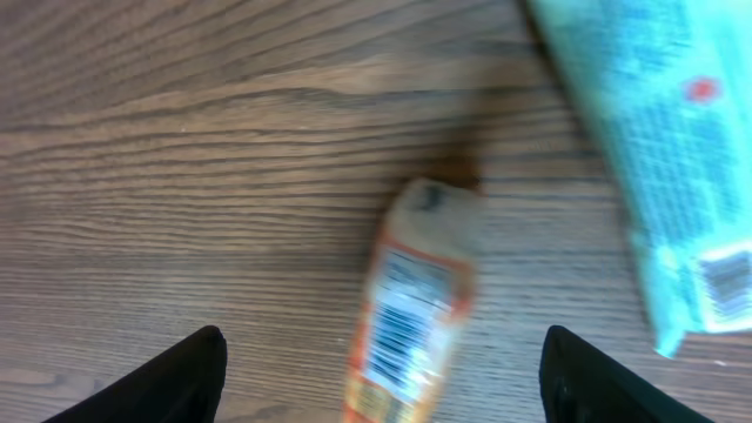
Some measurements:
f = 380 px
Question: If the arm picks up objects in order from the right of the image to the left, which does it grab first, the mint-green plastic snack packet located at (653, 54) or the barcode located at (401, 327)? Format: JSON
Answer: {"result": "the mint-green plastic snack packet"}

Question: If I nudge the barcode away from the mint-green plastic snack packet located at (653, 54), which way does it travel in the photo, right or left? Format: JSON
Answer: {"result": "left"}

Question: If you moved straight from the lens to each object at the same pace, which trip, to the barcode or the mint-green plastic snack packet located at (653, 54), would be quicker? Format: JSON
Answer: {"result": "the mint-green plastic snack packet"}

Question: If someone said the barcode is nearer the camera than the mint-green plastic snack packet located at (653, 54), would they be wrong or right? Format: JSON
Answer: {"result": "wrong"}

